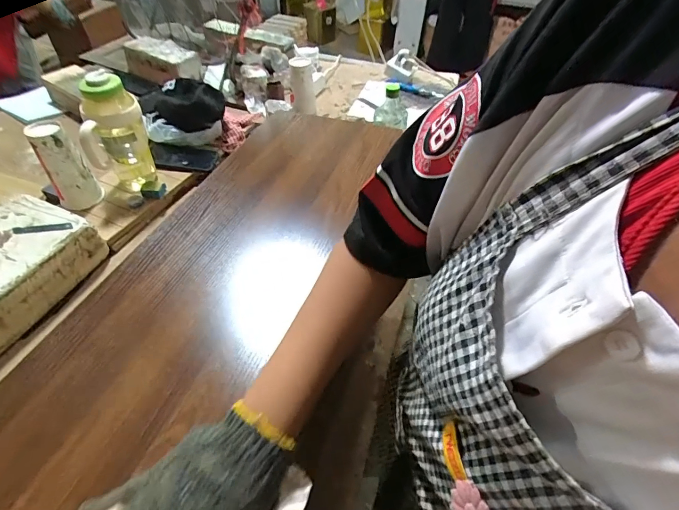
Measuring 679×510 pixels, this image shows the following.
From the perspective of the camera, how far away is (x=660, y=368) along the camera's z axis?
14.9cm

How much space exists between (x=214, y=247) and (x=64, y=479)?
0.29 m

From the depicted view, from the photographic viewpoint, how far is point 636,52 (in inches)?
6.75

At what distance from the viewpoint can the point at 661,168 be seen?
164mm

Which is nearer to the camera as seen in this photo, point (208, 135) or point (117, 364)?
point (117, 364)

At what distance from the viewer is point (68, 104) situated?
1196 millimetres

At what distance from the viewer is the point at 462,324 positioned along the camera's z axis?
9.49 inches

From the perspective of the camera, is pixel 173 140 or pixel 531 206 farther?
pixel 173 140

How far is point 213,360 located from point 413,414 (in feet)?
0.71

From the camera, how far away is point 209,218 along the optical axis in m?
0.56

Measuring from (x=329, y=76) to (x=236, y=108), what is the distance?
0.41m

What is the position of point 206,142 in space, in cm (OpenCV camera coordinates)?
(-35.6, -30.1, 100.0)

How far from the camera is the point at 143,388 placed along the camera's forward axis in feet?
1.25

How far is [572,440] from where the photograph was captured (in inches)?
7.43

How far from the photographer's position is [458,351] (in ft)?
0.79

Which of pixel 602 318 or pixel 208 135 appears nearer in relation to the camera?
pixel 602 318

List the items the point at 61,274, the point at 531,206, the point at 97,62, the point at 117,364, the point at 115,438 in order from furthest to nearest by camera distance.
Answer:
the point at 97,62
the point at 61,274
the point at 117,364
the point at 115,438
the point at 531,206

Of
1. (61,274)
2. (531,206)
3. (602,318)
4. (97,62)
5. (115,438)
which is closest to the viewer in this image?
(602,318)

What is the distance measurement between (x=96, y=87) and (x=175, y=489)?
0.78 metres

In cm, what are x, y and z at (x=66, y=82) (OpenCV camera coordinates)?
(-85.7, -53.9, 117.0)

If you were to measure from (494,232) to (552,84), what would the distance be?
8.8cm

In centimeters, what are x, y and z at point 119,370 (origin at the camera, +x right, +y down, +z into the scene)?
(-23.2, 12.2, 39.7)

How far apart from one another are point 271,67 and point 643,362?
158.9 cm
